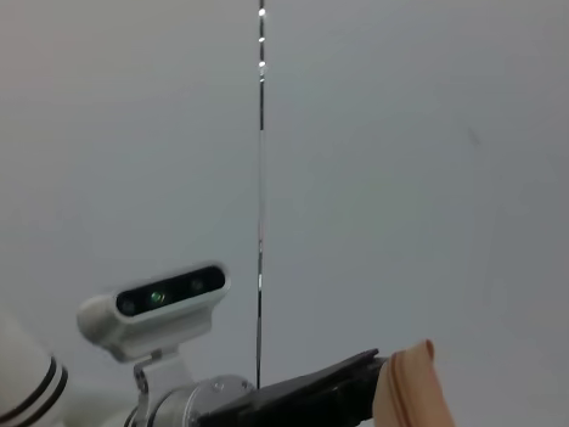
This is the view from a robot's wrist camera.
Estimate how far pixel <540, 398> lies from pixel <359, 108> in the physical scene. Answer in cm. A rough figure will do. 39
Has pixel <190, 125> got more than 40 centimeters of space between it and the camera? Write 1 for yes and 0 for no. 1
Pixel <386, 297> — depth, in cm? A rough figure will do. 83
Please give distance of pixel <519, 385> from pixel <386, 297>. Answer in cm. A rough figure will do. 18
